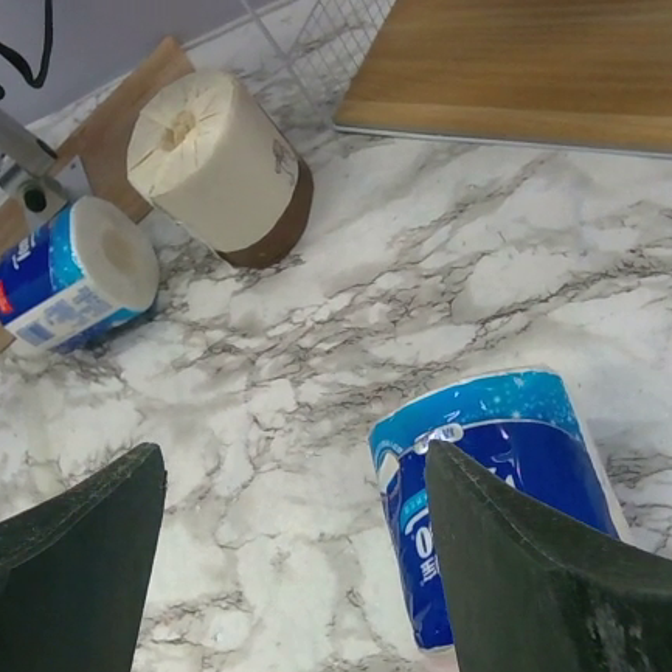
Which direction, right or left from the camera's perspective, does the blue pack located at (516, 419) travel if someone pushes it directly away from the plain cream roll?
right
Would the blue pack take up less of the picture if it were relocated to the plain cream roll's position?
yes
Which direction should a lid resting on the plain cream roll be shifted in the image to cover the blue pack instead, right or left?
right
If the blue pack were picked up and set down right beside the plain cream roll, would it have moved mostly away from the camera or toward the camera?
away from the camera
